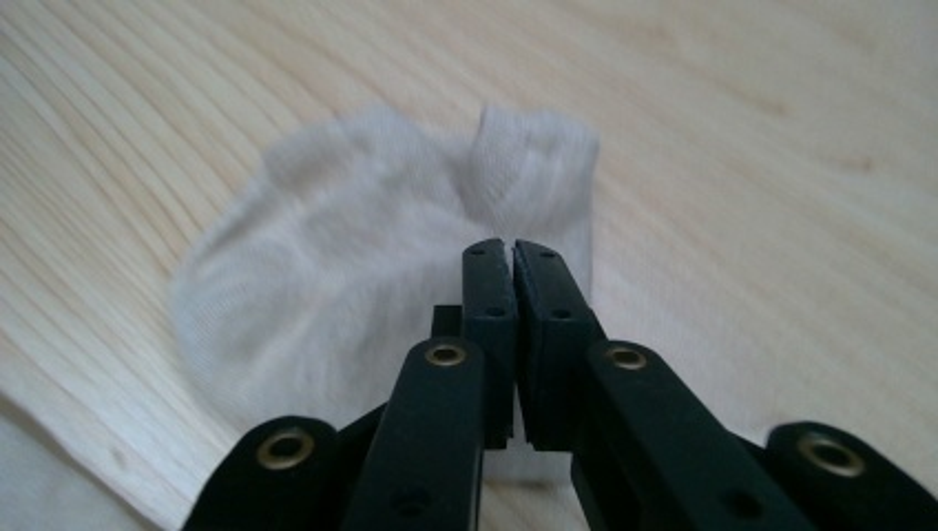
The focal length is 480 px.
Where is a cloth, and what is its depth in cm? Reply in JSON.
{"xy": [315, 279], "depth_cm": 9.5}
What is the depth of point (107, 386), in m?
0.11
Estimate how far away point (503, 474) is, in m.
0.10
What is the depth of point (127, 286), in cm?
11.9
